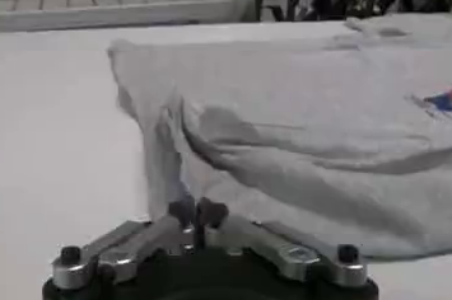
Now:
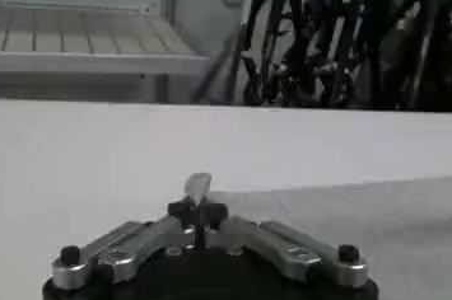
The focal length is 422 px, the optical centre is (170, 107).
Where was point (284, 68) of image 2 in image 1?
[312, 9]
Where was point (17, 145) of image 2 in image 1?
[60, 56]
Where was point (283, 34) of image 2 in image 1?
out of view
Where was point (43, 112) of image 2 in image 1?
[81, 35]
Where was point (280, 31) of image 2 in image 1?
out of view
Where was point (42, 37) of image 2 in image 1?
out of view
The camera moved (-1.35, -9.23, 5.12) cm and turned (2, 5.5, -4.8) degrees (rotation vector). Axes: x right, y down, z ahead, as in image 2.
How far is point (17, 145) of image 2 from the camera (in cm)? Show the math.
Match in image 1: (60, 56)
Lens distortion: small
With the camera's turn undone = (60, 56) rotated by (-2, -5.5, 4.8) degrees = (20, 59)
Shift in y = 59 - 145 = -86 px
Pixels from centre = 59 - 107 = -48 px
Depth = (focal length * move down - pixels from centre * move ahead) / shift = (422 * (-9.23) - (-48) * 5.12) / (-86) = (-3895.06 - (-245.76)) / (-86) = -3649.3 / (-86) = 42.4 cm
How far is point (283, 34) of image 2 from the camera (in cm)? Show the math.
Match in image 1: out of view, so can't triangulate
Depth by eye ~ 107.5 cm
